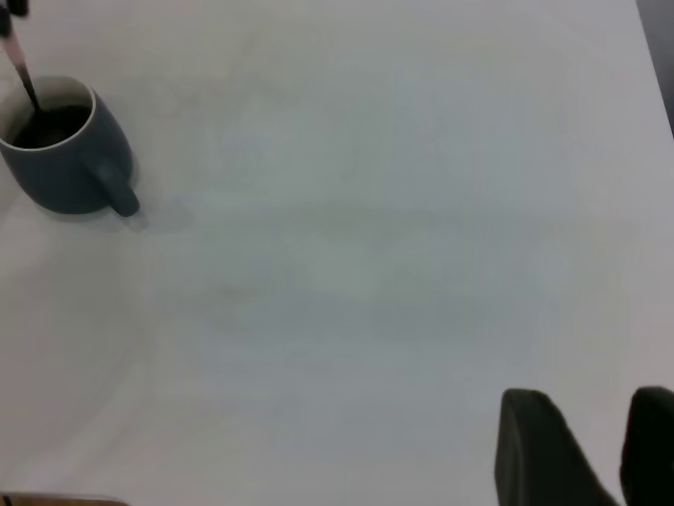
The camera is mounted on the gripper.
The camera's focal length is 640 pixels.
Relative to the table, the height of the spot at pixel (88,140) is 78 millimetres.
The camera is 466 millimetres above the table.
